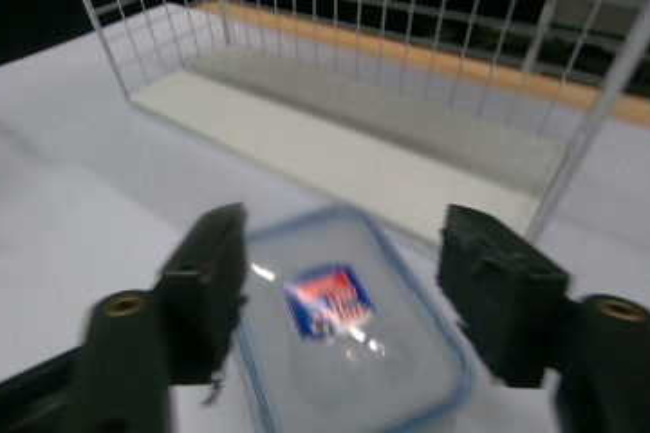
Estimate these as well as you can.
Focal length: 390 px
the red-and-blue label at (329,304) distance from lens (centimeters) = 18.5
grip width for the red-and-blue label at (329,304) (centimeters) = 3.5
